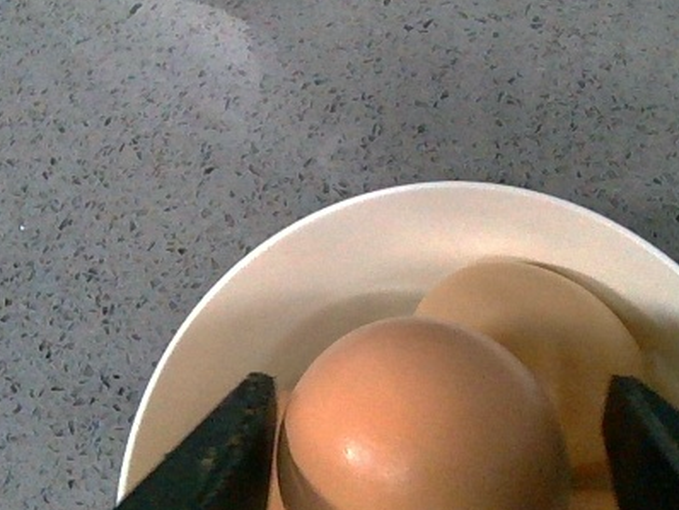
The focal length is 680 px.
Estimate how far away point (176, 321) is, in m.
0.191
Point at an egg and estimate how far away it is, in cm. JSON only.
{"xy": [425, 476], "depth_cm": 7.7}
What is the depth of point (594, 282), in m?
0.135
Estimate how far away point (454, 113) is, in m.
0.208
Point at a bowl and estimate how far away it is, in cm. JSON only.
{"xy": [357, 263], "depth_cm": 14.9}
